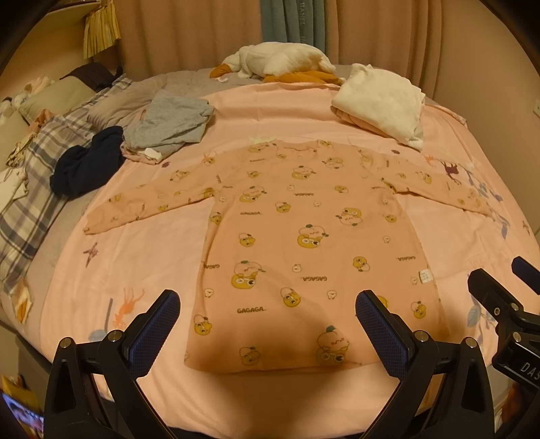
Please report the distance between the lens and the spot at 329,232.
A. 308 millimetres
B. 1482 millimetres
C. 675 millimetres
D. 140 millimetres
A. 308 millimetres
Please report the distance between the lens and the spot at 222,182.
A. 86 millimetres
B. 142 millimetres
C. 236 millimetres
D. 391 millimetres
D. 391 millimetres
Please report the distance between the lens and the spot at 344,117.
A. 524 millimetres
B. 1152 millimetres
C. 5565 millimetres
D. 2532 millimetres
A. 524 millimetres
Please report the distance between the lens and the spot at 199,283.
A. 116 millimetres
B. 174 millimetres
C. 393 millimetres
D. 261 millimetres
D. 261 millimetres
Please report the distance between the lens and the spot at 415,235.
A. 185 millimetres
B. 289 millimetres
B. 289 millimetres
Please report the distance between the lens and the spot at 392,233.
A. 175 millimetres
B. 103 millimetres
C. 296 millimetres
C. 296 millimetres
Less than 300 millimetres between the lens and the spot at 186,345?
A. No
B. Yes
B. Yes
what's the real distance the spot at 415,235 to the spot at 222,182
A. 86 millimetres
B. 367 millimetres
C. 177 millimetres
B. 367 millimetres
